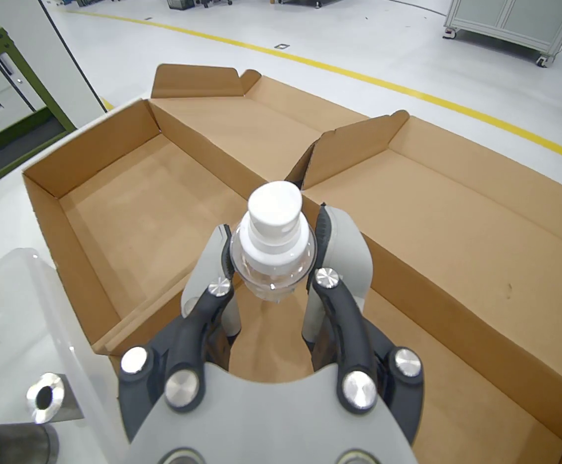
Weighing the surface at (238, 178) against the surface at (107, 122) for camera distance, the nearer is the surface at (238, 178).
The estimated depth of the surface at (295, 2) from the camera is 2860 millimeters.
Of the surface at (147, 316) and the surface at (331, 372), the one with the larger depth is the surface at (147, 316).
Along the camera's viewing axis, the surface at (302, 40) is 2120 millimeters out.
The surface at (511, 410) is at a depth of 181 millimeters.
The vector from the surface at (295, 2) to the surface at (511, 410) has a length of 4114 millimeters.
